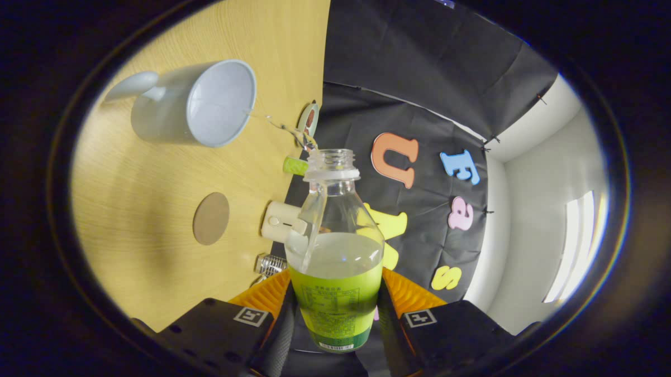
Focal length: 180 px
Query: Which of the two, the flat round brown coaster near (211, 218) or the green label near (336, 305), is further from the camera?
Result: The flat round brown coaster
Query: Which of the two, point (481, 117) or point (234, 155), is further from the camera?
Result: Point (481, 117)
Query: Which of the two, point (414, 257) or point (189, 199), is further from the camera?
Result: Point (414, 257)
Query: Would you say point (336, 237) lies more than 1.6 inches from where the camera is? True or false?
Result: True
Query: What's the depth to point (325, 234)?
Result: ~3.7 inches
Query: Is point (298, 262) at less than 3 inches from the camera? True or false?
Result: False
Query: What is the direct line distance between the green label near (336, 305) and the flat round brown coaster near (211, 218)?
Result: ~11.6 inches
